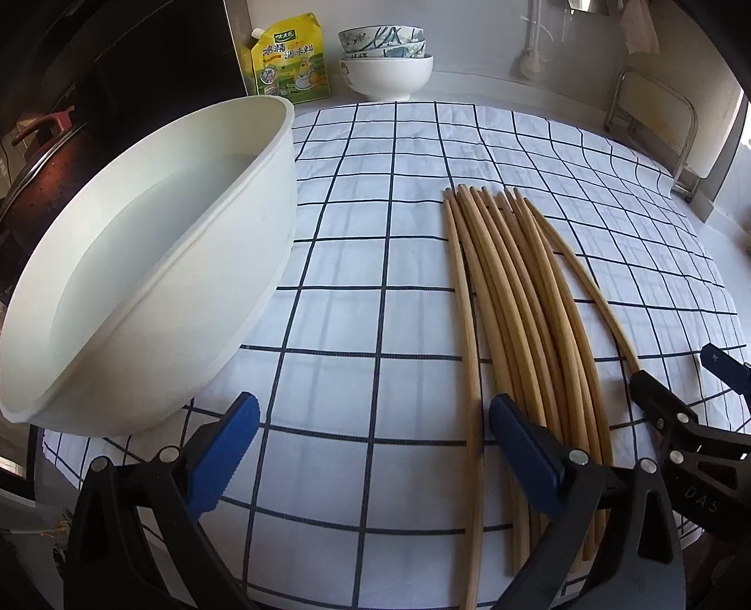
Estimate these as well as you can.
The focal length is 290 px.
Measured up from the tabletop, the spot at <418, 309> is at 0.0 in.
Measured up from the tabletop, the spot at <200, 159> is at 1.2 in.
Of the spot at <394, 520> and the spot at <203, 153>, the spot at <394, 520> is lower.
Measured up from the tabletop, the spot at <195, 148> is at 1.7 in.
